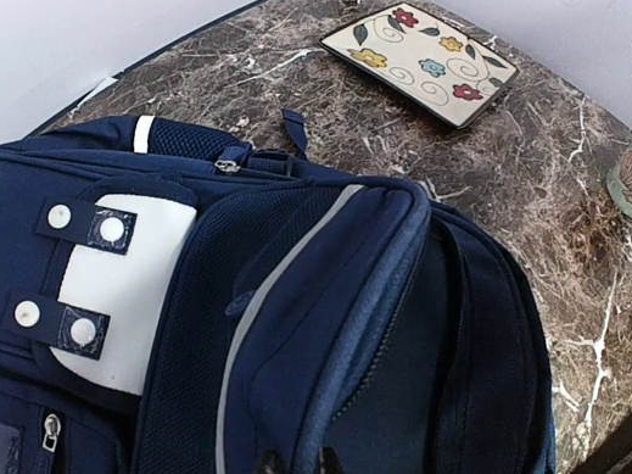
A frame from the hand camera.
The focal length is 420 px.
Q: Distance of the large navy-blue fabric backpack at (373, 316) from the lens? Report lengths in inches.
A: 4.0 inches from the camera.
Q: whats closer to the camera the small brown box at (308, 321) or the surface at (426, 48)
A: The camera can't see the small brown box from here.
Q: Tell me the distance between the camera and the surface at (322, 82). Report lengths in inches.
A: Approximately 18.2 inches.
Q: Tell me how much more distant the surface at (155, 11) is than the surface at (311, 268). Report lengths in inches.
A: Around 12.6 inches deeper.
Q: From this vantage point, how far off is the bag at (312, 316)? Report lengths in inches.
A: Roughly 4.4 inches.
